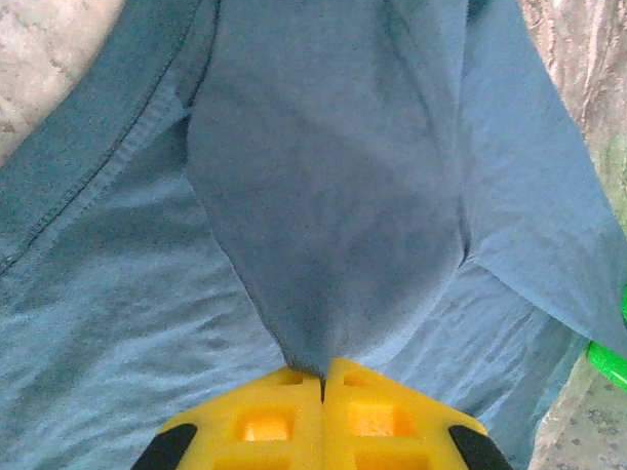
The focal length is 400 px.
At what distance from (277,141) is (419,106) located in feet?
0.25

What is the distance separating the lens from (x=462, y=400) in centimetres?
35.7

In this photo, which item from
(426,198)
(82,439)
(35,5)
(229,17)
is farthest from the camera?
(426,198)

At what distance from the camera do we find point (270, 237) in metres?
0.15

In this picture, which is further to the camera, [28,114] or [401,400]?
[28,114]

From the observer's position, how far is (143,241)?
141 mm

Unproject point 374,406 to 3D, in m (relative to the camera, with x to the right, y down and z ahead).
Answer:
(0.011, 0.030, 0.071)

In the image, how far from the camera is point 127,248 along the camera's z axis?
0.14 m

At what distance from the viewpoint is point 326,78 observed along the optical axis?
0.16 metres

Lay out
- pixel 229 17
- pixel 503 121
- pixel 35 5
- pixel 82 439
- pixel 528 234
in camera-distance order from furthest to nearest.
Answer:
1. pixel 528 234
2. pixel 503 121
3. pixel 82 439
4. pixel 229 17
5. pixel 35 5

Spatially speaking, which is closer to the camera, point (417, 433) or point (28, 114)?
point (417, 433)

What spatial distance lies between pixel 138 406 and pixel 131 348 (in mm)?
30

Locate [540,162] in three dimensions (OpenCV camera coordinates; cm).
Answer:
(15.3, -4.9, 26.9)

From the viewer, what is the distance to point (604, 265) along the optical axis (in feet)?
1.37

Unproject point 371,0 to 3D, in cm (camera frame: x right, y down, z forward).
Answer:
(2.3, -9.3, 15.7)

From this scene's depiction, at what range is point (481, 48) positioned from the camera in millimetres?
198

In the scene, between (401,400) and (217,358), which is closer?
(401,400)

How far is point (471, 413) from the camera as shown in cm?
37.4

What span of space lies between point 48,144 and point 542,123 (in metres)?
0.27

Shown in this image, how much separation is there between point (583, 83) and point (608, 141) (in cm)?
9.5

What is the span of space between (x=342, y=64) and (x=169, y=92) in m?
0.07

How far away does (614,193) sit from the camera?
0.41 m

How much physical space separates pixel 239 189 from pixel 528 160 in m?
0.21
